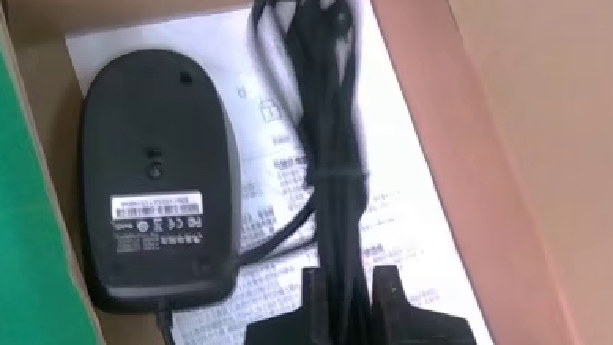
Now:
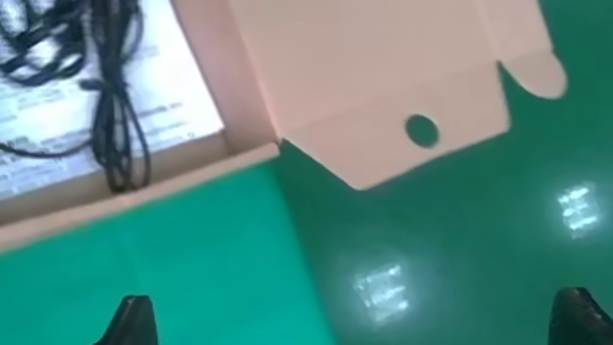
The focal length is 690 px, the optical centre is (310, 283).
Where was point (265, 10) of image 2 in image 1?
[589, 251]
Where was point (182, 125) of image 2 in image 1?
out of view
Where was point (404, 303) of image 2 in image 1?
out of view
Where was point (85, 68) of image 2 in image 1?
hidden
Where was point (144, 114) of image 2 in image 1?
out of view
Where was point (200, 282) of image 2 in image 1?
out of view
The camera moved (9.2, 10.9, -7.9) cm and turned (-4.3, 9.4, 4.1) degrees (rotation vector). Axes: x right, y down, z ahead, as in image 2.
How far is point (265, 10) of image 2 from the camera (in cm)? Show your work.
Match in image 1: (589, 251)
Lens distortion: small
Corrected for the turn = (589, 251) rotated by (4.3, -9.4, -4.1) degrees = (461, 187)
Disparity in x = 461 - 265 = 196 px
Pixels from centre = 461 - 310 = 151 px
Depth = (focal length * move right - pixels from centre * move ahead) / disparity = (690 * 9.2 - 151 * (-7.9)) / 196 = (6348 - (-1192.9)) / 196 = 7540.9 / 196 = 38.5 cm
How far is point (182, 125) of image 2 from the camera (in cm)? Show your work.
Match in image 1: out of view, so can't triangulate
Estimated depth: about 40.5 cm
